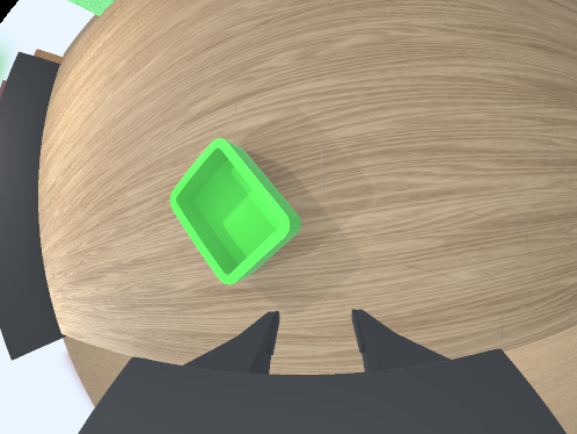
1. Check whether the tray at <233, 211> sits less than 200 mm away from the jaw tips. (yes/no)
yes
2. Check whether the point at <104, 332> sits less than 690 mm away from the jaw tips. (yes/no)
yes
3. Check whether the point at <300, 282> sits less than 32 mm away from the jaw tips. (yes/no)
no
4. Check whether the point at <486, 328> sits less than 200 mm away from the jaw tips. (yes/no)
yes
